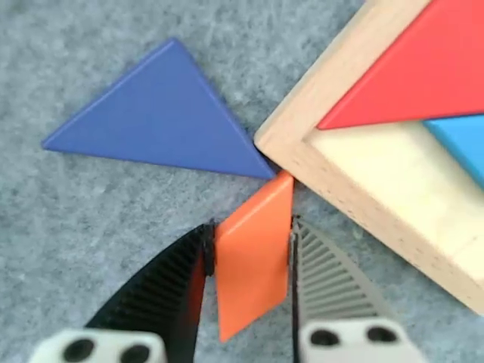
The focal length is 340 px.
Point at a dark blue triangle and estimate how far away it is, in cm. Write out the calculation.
Position in the image: (162, 116)
Opposite edges: (157, 163), (174, 38)
Size in the image = √((174 − 157)² + (163 − 38)²) = 126 px
Physical size ≈ 3.0 cm
Distance from the camera = focal length × physical size ÷ size in the image = 340 × 3.0 ÷ 126 = 8.1 cm
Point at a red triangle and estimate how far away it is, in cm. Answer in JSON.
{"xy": [429, 76], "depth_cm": 8.1}
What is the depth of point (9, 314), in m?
0.124
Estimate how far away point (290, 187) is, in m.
0.098
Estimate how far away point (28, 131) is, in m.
0.091
